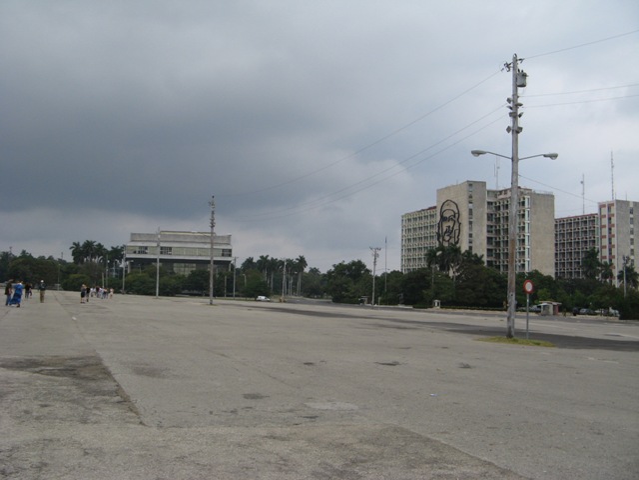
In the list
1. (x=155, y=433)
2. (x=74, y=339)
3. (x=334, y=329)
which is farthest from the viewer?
(x=334, y=329)

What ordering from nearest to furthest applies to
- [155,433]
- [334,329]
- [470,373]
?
[155,433]
[470,373]
[334,329]

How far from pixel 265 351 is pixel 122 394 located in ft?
25.6

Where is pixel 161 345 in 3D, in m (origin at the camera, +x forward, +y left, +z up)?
(18.16, 4.91, -3.27)

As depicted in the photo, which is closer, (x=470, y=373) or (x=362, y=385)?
(x=362, y=385)

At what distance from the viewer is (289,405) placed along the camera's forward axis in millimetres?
9406

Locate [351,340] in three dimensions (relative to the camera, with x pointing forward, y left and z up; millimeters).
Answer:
(22984, -1273, -3938)

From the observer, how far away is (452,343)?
2358cm

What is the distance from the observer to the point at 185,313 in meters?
41.9

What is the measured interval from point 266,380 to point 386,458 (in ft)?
18.5

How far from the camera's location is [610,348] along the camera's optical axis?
24750 mm

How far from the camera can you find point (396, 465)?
6301 mm

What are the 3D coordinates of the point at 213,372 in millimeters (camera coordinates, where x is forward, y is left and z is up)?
(12703, 2306, -2869)

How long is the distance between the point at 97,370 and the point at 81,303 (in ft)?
146

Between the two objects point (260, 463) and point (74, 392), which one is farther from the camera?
point (74, 392)

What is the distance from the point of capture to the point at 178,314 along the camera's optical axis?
39.9 metres

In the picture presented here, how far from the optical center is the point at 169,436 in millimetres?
7188

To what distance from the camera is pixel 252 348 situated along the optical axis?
18219 millimetres

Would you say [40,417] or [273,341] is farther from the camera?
[273,341]

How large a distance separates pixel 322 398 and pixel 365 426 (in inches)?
82.8

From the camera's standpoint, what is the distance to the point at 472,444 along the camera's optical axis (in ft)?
23.9

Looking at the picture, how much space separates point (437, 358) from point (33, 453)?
12.8 meters

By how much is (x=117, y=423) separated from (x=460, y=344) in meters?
17.6
